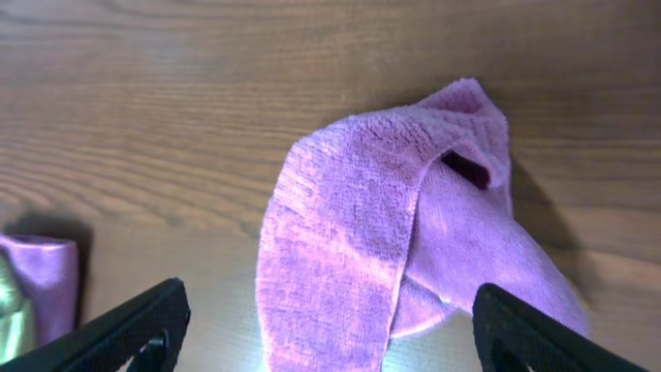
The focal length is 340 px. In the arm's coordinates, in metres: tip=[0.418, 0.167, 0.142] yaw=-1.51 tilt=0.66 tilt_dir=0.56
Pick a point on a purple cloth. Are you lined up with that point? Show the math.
Purple cloth: pixel (390, 230)
Going straight down, the gripper lands at: (392, 268)
Offset right in the picture ≈ 0.001 m
Offset up in the picture ≈ 0.021 m
Picture right, in the arm's axes = (cos(yaw), sin(yaw)) = (cos(-1.51), sin(-1.51)) = (0.061, -0.998)
Picture up, in the arm's axes = (-sin(yaw), cos(yaw)) = (0.998, 0.061)
Move = offset right * picture right + offset up * picture up = 0.001 * (0.061, -0.998) + 0.021 * (0.998, 0.061) = (0.021, 0.000) m
New position = tip + move = (0.418, 0.167) + (0.021, 0.000) = (0.439, 0.167) m
Distance to move = sqrt(0.021^2 + 0.000^2) = 0.021 m
Lined up (within 0.02 m)? 0.021 >= 0.02, so no
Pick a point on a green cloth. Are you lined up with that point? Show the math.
Green cloth: pixel (17, 311)
Going straight down, the gripper lands at: (392, 268)
Offset right in the picture ≈ -0.325 m
Offset up in the picture ≈ -0.049 m
Picture right, in the arm's axes = (cos(yaw), sin(yaw)) = (cos(-1.51), sin(-1.51)) = (0.061, -0.998)
Picture up, in the arm's axes = (-sin(yaw), cos(yaw)) = (0.998, 0.061)
Move = offset right * picture right + offset up * picture up = -0.325 * (0.061, -0.998) + (-0.049) * (0.998, 0.061) = (-0.069, 0.321) m
New position = tip + move = (0.418, 0.167) + (-0.069, 0.321) = (0.349, 0.488) m
Distance to move = sqrt((-0.069)^2 + 0.321^2) = 0.328 m
Lined up (within 0.02 m)? 0.328 >= 0.02, so no
